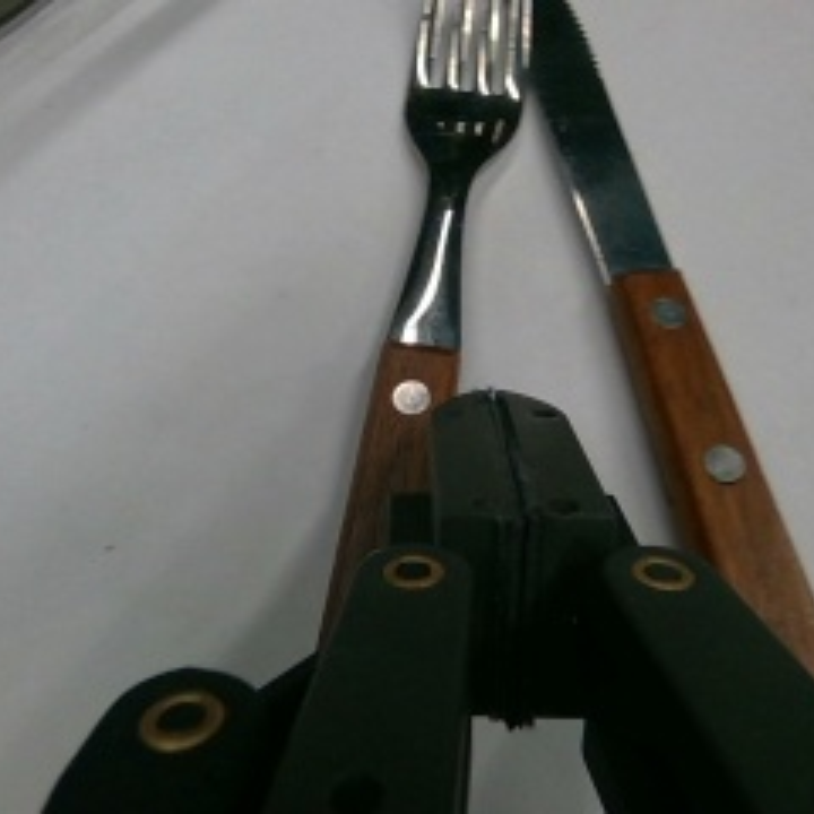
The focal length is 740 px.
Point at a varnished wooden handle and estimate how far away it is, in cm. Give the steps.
Position in the image: (720, 493)
Endpoints: (676, 509), (761, 474)
Apparent size = sqrt((761 - 676)^2 + (509 - 474)^2) = 92 px
Actual size ≈ 1.3 cm
Depth = focal length * actual size / apparent size = 740 * 1.3 / 92 = 10.5 cm
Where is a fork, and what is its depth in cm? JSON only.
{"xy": [469, 59], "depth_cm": 15.5}
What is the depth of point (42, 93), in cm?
14.9
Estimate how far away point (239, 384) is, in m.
0.122
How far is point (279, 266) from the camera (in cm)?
13.2
